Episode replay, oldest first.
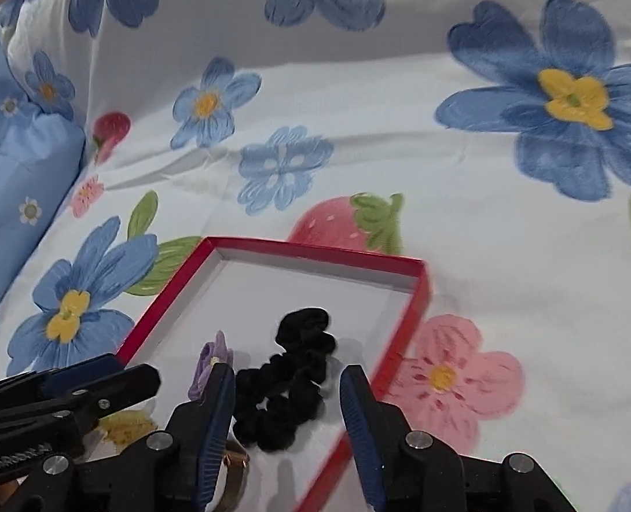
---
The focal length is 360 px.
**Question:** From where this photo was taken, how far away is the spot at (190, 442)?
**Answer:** About 2.8 inches.

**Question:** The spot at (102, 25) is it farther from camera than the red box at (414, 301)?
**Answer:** Yep.

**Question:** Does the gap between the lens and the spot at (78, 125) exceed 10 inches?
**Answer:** Yep.

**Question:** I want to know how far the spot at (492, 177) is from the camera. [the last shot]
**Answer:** About 9.6 inches.

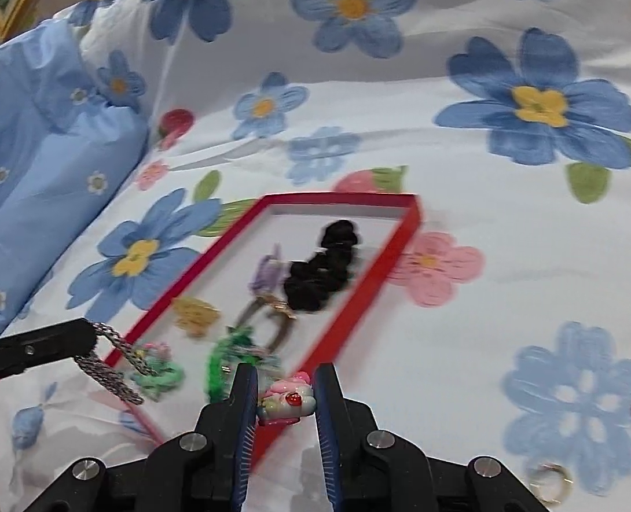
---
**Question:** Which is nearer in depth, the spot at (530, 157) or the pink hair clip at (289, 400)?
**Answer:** The pink hair clip at (289, 400).

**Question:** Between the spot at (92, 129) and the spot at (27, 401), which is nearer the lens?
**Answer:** The spot at (27, 401).

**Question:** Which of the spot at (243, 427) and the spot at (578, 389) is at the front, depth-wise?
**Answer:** The spot at (243, 427).

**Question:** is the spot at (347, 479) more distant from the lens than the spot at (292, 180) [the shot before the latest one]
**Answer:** Nope.

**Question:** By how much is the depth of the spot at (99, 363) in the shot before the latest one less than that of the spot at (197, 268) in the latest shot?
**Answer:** 7.8 inches.

